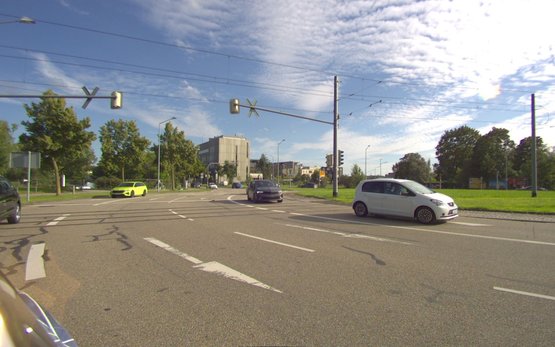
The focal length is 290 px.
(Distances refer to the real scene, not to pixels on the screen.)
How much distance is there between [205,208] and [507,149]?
286 feet

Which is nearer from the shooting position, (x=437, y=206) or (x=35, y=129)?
(x=437, y=206)

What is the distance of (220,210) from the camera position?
1459 cm

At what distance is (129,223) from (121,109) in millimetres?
8359

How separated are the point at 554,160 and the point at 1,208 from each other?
78528 mm

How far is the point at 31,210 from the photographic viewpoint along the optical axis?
50.8 ft

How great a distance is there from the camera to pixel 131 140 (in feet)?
119

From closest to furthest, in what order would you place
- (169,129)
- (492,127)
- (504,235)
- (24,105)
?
1. (504,235)
2. (24,105)
3. (169,129)
4. (492,127)

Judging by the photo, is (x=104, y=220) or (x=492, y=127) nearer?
(x=104, y=220)

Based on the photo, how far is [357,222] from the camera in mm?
9808

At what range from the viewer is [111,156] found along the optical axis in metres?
33.8

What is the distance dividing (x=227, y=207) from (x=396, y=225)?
31.6 ft

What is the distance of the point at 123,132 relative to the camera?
36096mm

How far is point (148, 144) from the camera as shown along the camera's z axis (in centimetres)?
3582

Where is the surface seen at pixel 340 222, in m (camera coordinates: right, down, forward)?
(2.34, 1.67, 9.96)

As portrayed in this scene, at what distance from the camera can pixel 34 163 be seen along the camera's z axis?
20.6m

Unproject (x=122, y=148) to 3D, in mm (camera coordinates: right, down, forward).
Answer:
(-18181, -2821, 34935)

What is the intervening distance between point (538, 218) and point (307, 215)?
8.03 metres

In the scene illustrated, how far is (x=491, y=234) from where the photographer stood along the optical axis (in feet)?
24.9

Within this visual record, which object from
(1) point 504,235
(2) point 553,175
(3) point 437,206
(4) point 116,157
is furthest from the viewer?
(2) point 553,175

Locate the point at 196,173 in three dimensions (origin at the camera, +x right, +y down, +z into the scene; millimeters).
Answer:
(-18794, 366, 70777)

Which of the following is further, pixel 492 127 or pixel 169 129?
pixel 492 127

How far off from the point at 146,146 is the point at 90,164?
10.3 meters
